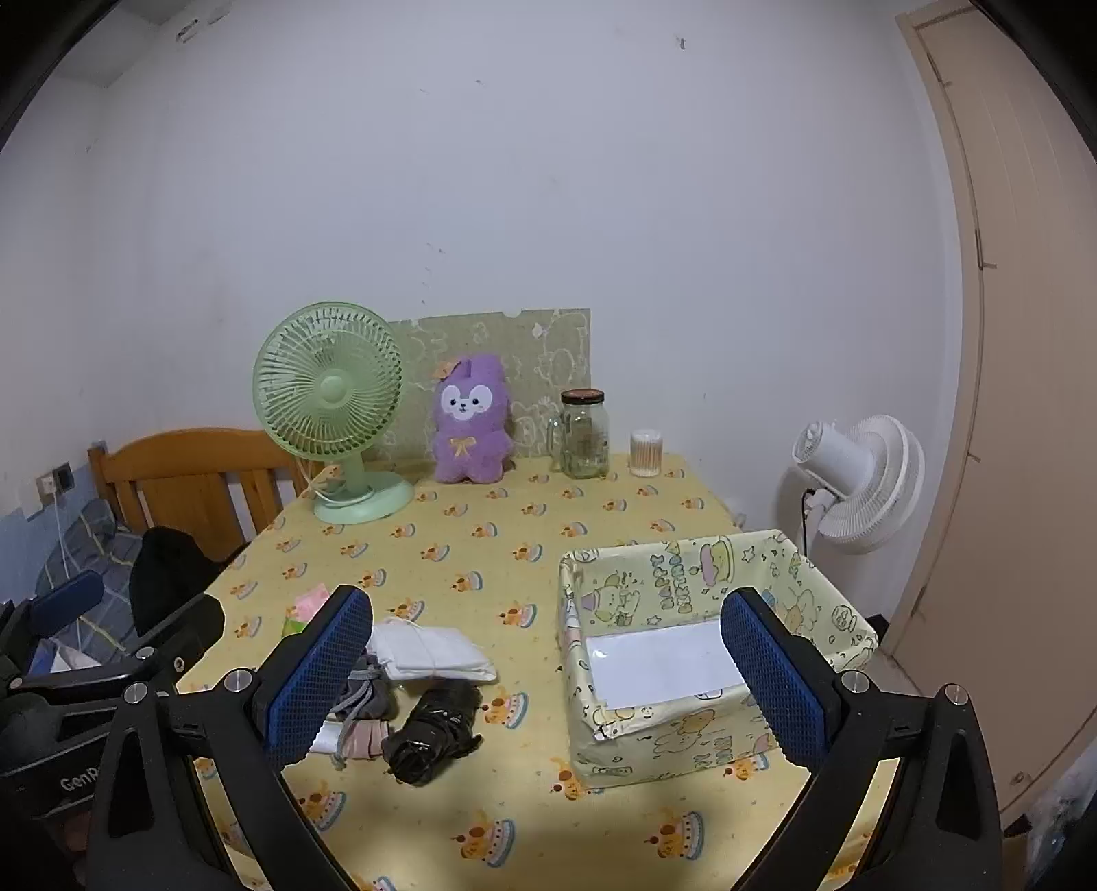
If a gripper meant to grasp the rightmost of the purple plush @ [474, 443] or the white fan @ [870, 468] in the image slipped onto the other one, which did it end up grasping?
the purple plush
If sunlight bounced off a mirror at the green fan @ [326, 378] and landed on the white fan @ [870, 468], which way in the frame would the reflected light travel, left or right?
right
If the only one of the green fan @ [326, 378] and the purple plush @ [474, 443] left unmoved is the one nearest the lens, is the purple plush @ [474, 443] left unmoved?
no
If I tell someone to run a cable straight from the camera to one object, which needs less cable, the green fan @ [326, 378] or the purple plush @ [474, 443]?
the green fan
